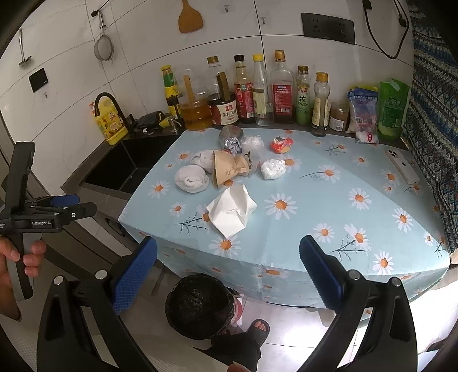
What's the white paper bag's width? Roughly is fine. Spell it out.
Answer: Eight centimetres
In the actual world, the red wrapper near (x=282, y=144) is how far from the black-lined bin near (x=200, y=305)? Roughly is fine. Spell it out.
Answer: Sixty-eight centimetres
Work out how far the white paper bag is from the camera's viewpoint. Roughly is fine. Spell it out.
Answer: Thirty-one centimetres
nearer the camera? the brown paper cup or the red wrapper
Answer: The brown paper cup
